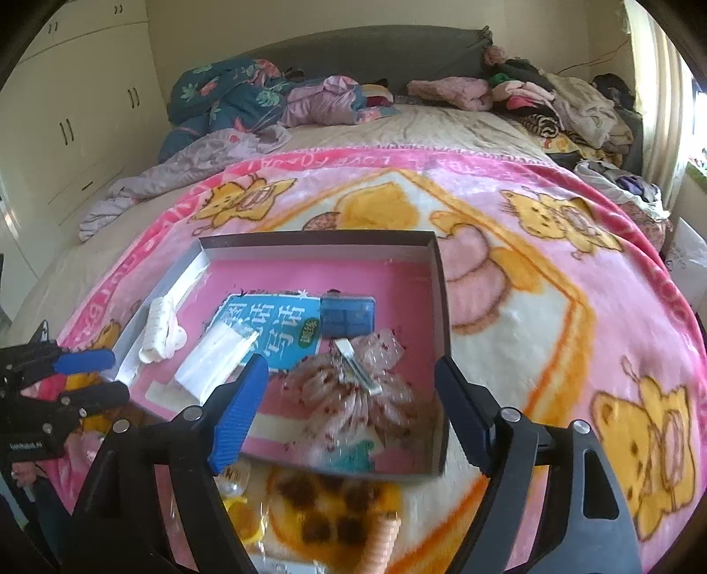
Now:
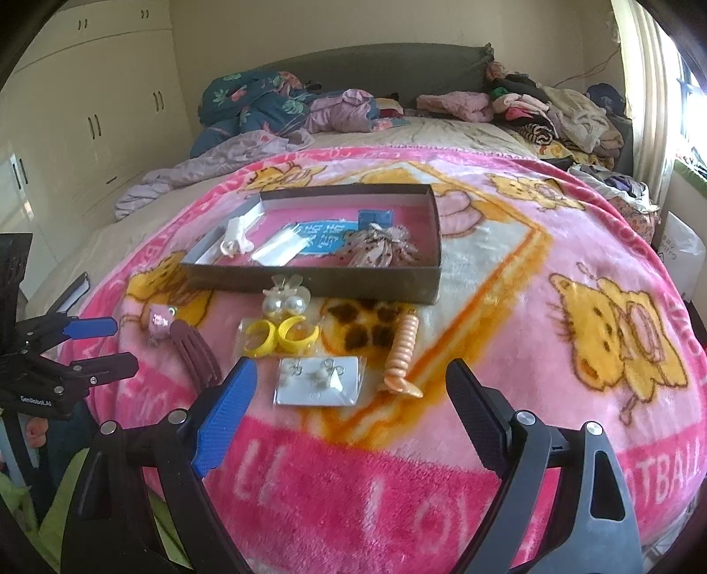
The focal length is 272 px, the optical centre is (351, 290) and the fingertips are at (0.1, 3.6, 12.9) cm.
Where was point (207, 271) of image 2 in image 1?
[124, 400]
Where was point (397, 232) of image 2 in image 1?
[380, 357]
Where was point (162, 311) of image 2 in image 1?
[92, 442]
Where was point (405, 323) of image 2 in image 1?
[381, 531]
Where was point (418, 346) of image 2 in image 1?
[398, 548]
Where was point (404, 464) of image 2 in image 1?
out of view
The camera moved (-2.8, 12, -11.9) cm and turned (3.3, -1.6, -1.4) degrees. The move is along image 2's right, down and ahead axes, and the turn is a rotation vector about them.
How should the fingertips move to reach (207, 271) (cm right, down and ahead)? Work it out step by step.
In image 1: (124, 400)
Lens distortion: too large to triangulate
Depth by eye ≈ 27.8 cm
Right of the camera ≈ -16.4 cm
Down from the camera ≈ -2.1 cm
From the fingertips = (right, down, depth) - fingertips = (-16.4, -2.1, 27.8) - (0.1, 3.6, 12.9) = (-16.5, -5.7, 14.9) cm
Would closing now pinch that exact spot? no
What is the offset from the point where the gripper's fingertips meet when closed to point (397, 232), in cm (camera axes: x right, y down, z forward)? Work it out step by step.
In image 1: (380, 357)
Lens distortion: small
With the camera's turn undone = (380, 357) rotated by (-3.3, 1.6, 1.4) degrees = (386, 375)
Parallax in y = 375 - 232 = 143 px
Pixels from centre = 375 - 290 = 85 px
Depth = (focal length × move down - pixels from centre × move ahead) / parallax = (272 × 12 - 85 × (-11.9)) / 143 = (3264 - (-1011.5)) / 143 = 4275.5 / 143 = 29.9 cm
Right of the camera ≈ 5.3 cm
Down from the camera ≈ -6.5 cm
From the fingertips = (right, down, depth) - fingertips = (5.3, -6.5, 29.9) - (0.1, 3.6, 12.9) = (5.2, -10.1, 17.0) cm
Would closing now pinch that exact spot? no
